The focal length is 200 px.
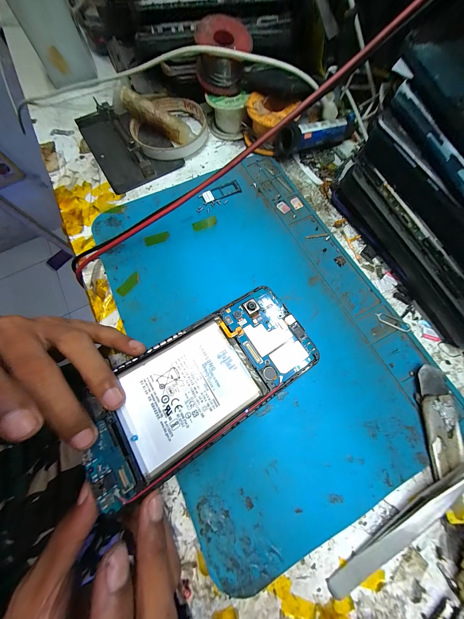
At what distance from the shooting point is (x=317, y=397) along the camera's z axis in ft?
0.470

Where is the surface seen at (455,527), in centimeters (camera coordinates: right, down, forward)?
(13.8, 13.5, 12.3)

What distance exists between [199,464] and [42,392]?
0.330ft

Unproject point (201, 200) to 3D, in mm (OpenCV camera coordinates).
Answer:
(-30, -106, 194)

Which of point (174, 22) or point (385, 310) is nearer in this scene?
point (385, 310)

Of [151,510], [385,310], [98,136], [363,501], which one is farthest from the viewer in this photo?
[98,136]

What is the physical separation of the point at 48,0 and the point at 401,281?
453mm

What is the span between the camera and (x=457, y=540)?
120 millimetres

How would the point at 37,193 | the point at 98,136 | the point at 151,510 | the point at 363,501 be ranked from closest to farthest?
the point at 151,510 → the point at 363,501 → the point at 98,136 → the point at 37,193

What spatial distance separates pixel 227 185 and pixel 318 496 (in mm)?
262

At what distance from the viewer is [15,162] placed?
103.8 cm

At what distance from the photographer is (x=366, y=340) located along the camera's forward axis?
0.510 ft

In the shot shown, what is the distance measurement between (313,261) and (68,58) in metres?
0.380

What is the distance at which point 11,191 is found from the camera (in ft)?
3.725

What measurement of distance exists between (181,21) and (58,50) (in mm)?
166

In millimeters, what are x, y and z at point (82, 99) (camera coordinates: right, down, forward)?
(-185, -261, 247)

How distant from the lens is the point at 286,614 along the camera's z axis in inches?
4.36

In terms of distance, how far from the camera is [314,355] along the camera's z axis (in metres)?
0.146

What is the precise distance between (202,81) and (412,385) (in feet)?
1.093

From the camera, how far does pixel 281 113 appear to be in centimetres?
18.4

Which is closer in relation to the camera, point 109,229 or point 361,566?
point 361,566

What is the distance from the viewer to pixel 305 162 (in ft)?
0.680
